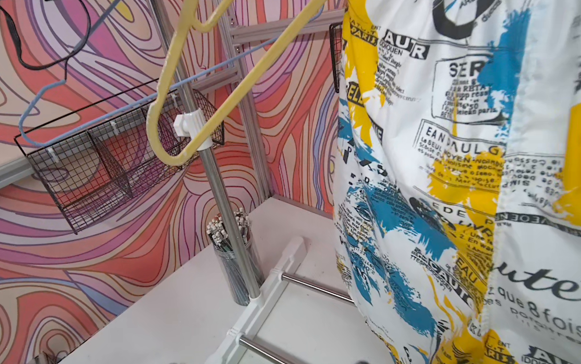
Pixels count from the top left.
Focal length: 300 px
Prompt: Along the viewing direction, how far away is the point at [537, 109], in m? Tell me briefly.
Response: Estimated at 0.18 m.

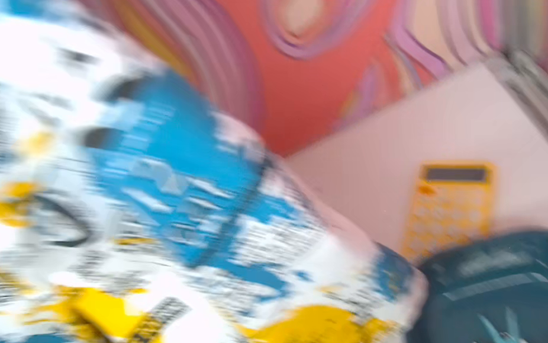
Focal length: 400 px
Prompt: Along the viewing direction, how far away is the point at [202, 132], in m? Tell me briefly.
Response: Estimated at 0.17 m.

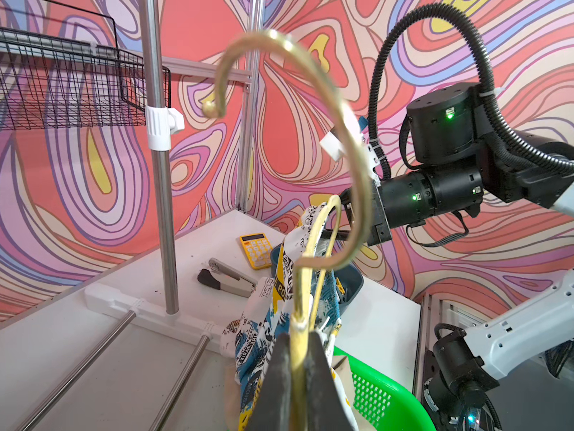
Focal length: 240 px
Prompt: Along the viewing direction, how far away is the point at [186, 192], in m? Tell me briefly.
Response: Estimated at 0.77 m.

